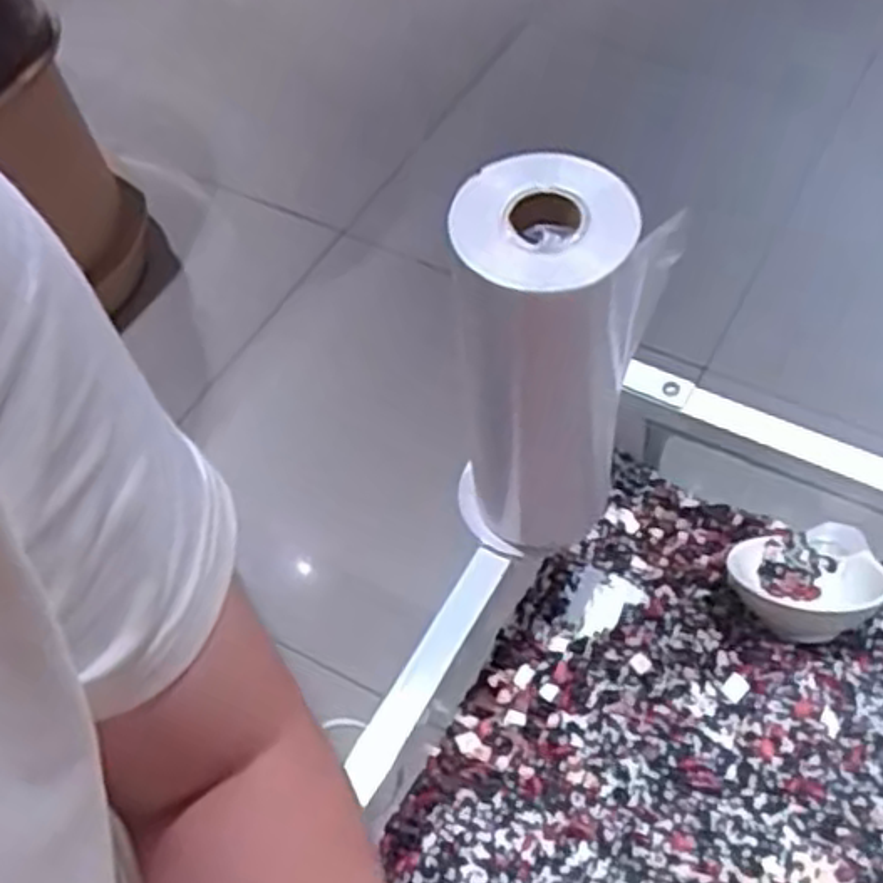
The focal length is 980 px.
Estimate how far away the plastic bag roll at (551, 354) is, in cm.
55.9
